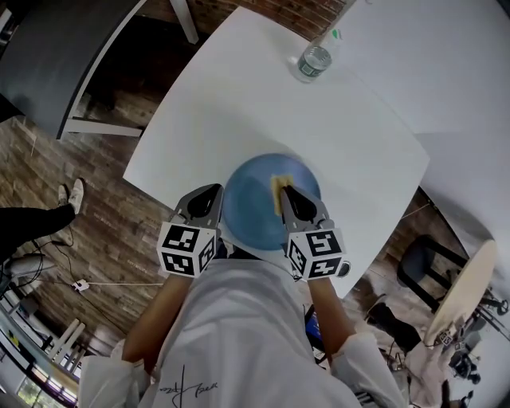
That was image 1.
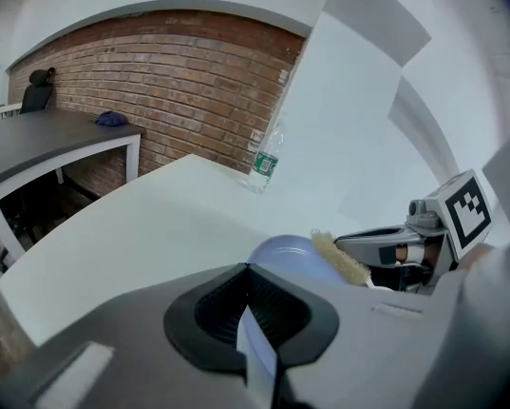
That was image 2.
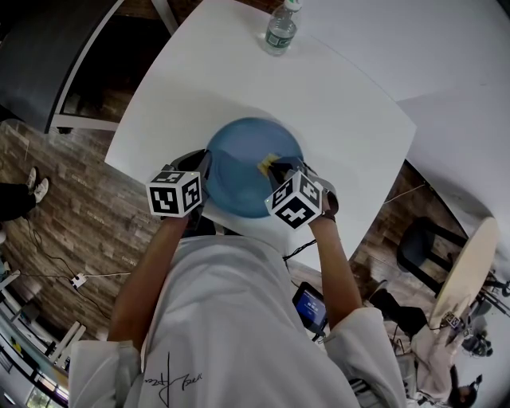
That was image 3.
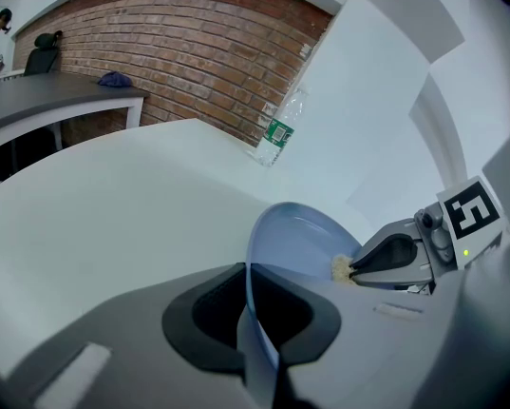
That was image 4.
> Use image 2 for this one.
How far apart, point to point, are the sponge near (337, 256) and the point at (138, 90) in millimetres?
approx. 1026 millimetres
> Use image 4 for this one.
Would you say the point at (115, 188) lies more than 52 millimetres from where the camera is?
yes
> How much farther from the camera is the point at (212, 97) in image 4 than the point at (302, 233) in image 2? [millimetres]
171 millimetres
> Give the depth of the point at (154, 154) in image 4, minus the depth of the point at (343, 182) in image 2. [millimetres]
-366 millimetres
